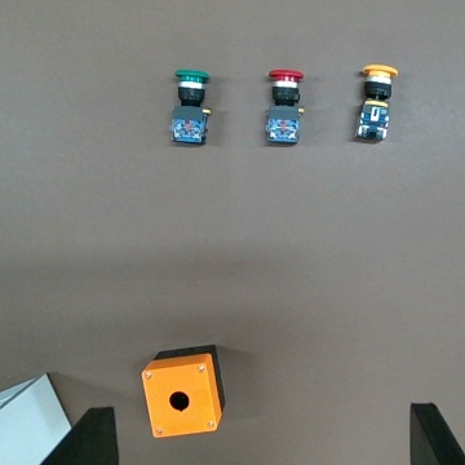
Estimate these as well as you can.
### what's the forward distance to the orange box at pixel (182,379) from the fingertips along the gripper's axis
36.5 cm

### teleop check: sideways distance from claw to the orange box at pixel (182,379)?
10.9 cm left

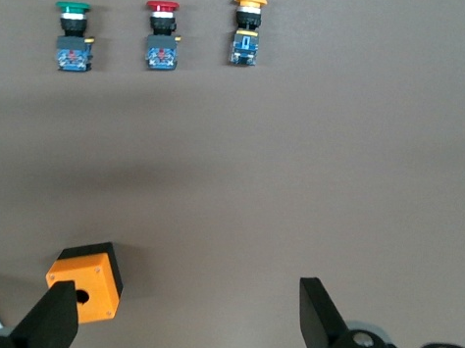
### what's the forward distance to the yellow cap at pixel (246,1) from the fingertips along the gripper's axis
29.8 cm

### teleop check: sideways distance from claw to the yellow cap at pixel (246,1)?
5.2 cm right

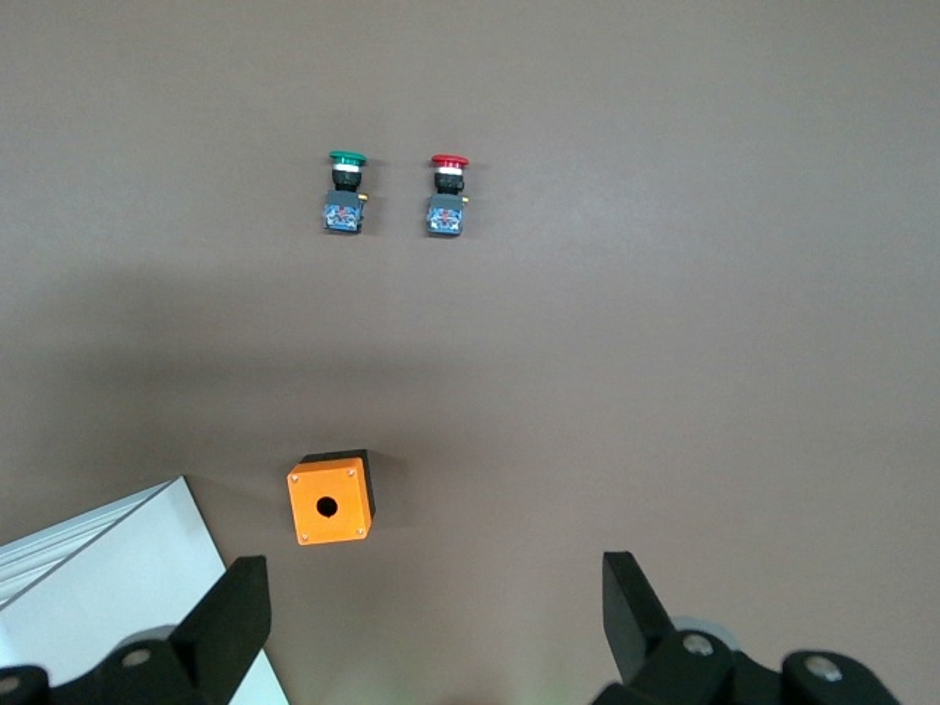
### what's the forward distance to the orange box at pixel (331,483) from the fingertips along the gripper's axis
40.6 cm

### teleop check: sideways distance from claw to the orange box at pixel (331,483)?
13.0 cm left

